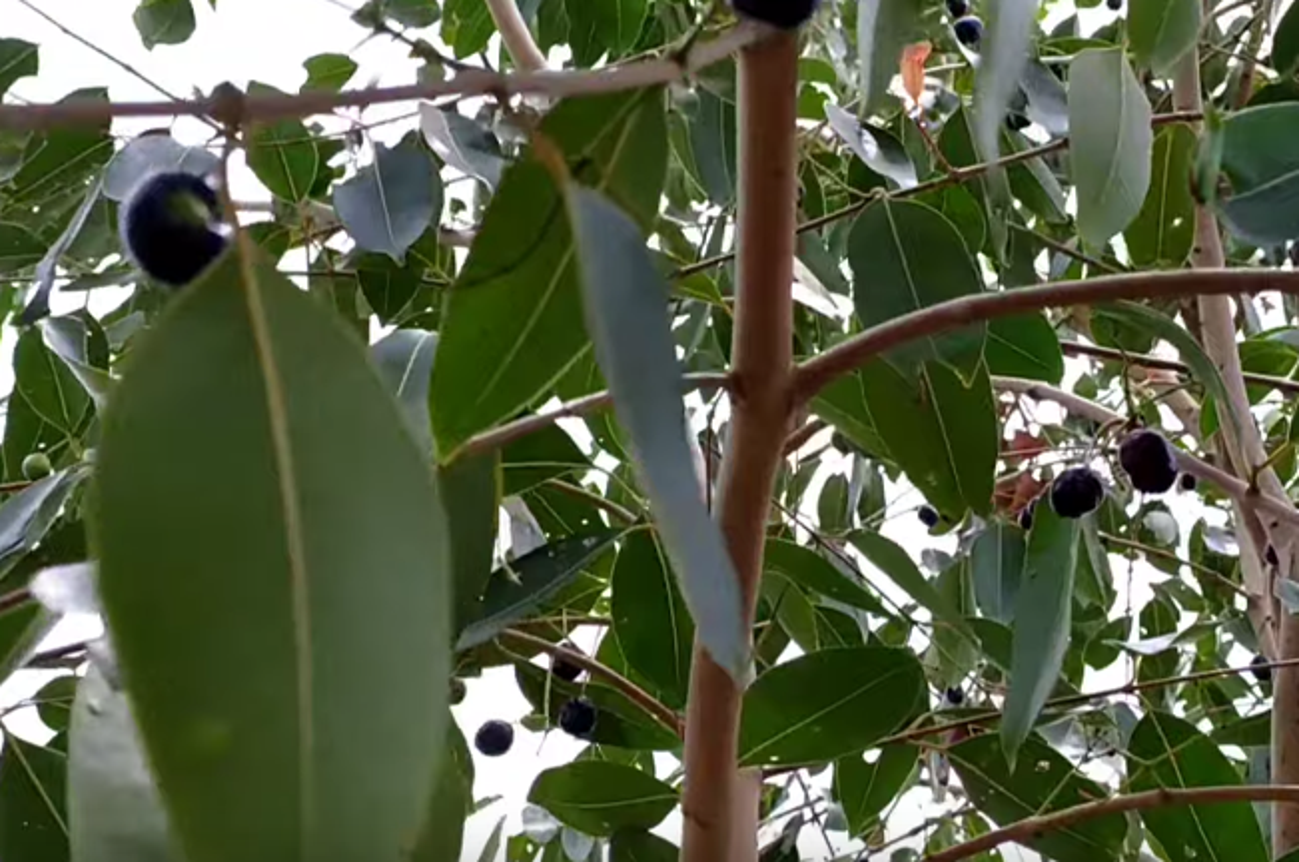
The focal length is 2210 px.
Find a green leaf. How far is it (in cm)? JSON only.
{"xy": [655, 418], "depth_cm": 29.9}
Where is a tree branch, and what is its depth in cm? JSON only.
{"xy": [603, 675], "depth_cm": 54.7}
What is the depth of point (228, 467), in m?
0.297
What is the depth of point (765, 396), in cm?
39.7
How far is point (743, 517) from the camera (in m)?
0.407
